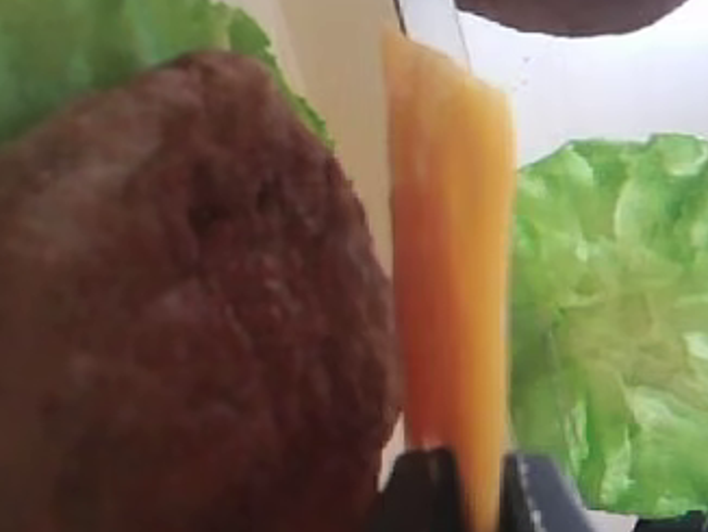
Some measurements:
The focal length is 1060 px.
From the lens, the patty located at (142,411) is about 13 cm away.
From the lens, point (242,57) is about 15 cm away.
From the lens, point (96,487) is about 13 cm away.
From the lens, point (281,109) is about 16 cm away.
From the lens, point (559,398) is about 30 cm away.
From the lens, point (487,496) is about 10 cm away.
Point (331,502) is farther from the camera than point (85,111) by 3 cm.
